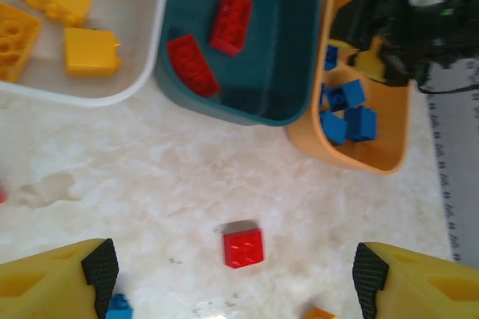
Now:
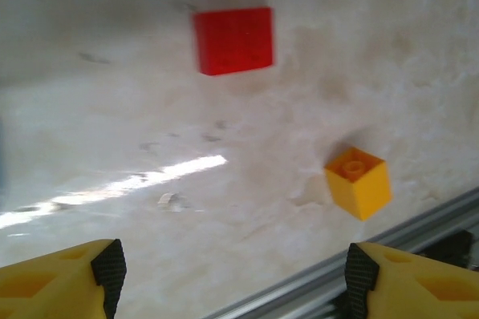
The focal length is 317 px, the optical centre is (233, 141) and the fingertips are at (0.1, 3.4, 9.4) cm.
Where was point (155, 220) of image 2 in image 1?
out of view
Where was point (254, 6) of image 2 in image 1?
[252, 228]
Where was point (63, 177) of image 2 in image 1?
out of view
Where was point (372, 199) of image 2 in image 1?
out of view
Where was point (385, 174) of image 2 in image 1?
out of view
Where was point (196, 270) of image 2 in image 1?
out of view
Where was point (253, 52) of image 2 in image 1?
[253, 253]
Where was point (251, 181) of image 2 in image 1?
out of view
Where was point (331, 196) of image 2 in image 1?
out of view
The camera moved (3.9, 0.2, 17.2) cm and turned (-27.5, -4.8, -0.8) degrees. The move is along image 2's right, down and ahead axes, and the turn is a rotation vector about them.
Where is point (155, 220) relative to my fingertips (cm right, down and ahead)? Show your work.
In image 1: out of view, so can't triangulate
Estimated depth: about 19.5 cm
Right of the camera = (x - centre x) * depth / focal length = (155 - 233) * 19.5 / 317 = -4.8 cm
Down from the camera = (y - centre y) * depth / focal length = (220 - 141) * 19.5 / 317 = 4.9 cm
From the fingertips = (right, down, depth) - fingertips = (-4.8, 4.9, 19.5) - (0.1, 3.4, 9.4) = (-4.9, 1.5, 10.1) cm
Is that point where the fingertips would close? no
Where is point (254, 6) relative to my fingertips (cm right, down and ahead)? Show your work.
In image 1: (252, 228)
Lens distortion: small
Without the rotation = (252, 228) rotated by (27.5, 4.8, 0.8) degrees = (279, 73)
Shift in y = 73 - 6 = 67 px
Pixels from centre = 73 - 141 = -68 px
Depth = (focal length * move down - pixels from centre * move ahead) / shift = (317 * 0.2 - (-68) * 17.2) / 67 = (63.4 - (-1169.6)) / 67 = 1233 / 67 = 18.4 cm
Right of the camera = (x - centre x) * depth / focal length = (254 - 233) * 18.4 / 317 = 1.2 cm
Down from the camera = (y - centre y) * depth / focal length = (6 - 141) * 18.4 / 317 = -7.8 cm
From the fingertips = (right, down, depth) - fingertips = (1.2, -7.8, 18.4) - (0.1, 3.4, 9.4) = (1.1, -11.2, 9.0) cm
Is that point where the fingertips would close? no
